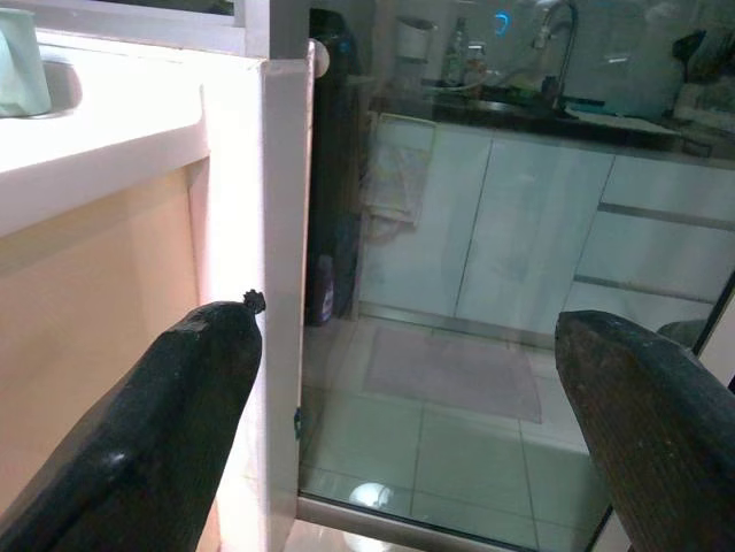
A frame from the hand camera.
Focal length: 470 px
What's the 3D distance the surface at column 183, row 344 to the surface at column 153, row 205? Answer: 40 cm
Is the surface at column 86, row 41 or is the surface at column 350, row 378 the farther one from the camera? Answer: The surface at column 350, row 378
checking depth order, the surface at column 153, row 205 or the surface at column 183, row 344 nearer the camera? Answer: The surface at column 183, row 344
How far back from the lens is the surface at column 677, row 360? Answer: 7 cm
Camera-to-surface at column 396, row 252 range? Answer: 88 cm
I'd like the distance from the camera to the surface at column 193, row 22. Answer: 45 cm
